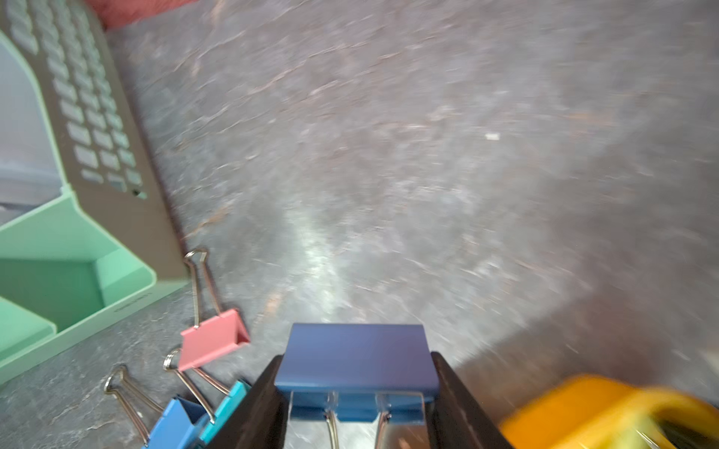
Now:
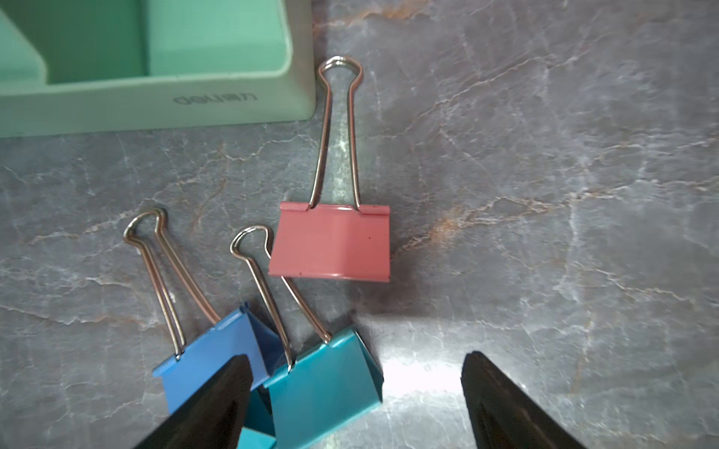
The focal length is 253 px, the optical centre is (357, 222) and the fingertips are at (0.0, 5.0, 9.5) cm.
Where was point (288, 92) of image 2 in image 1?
[165, 283]
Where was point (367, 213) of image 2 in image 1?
[225, 315]
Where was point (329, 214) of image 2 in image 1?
[207, 325]
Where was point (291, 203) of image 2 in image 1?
[188, 329]
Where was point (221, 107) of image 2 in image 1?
[139, 302]
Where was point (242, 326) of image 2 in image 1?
[176, 406]
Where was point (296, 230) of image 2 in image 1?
[193, 341]
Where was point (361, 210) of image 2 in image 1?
[221, 315]
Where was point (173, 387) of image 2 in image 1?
out of view
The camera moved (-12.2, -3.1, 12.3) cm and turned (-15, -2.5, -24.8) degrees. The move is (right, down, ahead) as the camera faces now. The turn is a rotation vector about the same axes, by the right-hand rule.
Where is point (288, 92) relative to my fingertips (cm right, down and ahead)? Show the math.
In image 1: (165, 283)
Lens distortion: small
Without the rotation = (165, 283) rotated by (15, 2.5, 24.8) degrees = (185, 135)
Shift in x = 185 - 288 = -103 px
Pixels from centre = 185 - 357 = -172 px
Depth = (focal length × move right - pixels from centre × move ahead) / shift = (253 × (-12.2) - (-172) × 12.3) / (-103) = (-3086.6 - (-2115.6)) / (-103) = -971 / (-103) = 9.4 cm
Right of the camera ≈ -2.5 cm
Down from the camera ≈ -4.5 cm
Offset = (right, down, depth) - fingertips = (-2.5, -4.5, 9.4) - (0.0, 5.0, 9.5) = (-2.5, -9.5, -0.1) cm
Between the fingers? no
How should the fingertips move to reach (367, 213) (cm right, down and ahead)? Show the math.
In image 1: (225, 315)
Lens distortion: small
Without the rotation = (225, 315) rotated by (15, 2.5, 24.8) degrees = (231, 189)
Shift in x = 231 - 367 = -136 px
Pixels from centre = 231 - 357 = -126 px
Depth = (focal length × move right - pixels from centre × move ahead) / shift = (253 × (-12.2) - (-126) × 12.3) / (-136) = (-3086.6 - (-1549.8)) / (-136) = -1536.8 / (-136) = 11.3 cm
Right of the camera = (x - centre x) × depth / focal length = (367 - 357) × 11.3 / 253 = 0.4 cm
Down from the camera = (y - centre y) × depth / focal length = (213 - 222) × 11.3 / 253 = -0.4 cm
Offset = (right, down, depth) - fingertips = (0.4, -0.4, 11.3) - (0.0, 5.0, 9.5) = (0.4, -5.4, 1.8) cm
Between the fingers? no
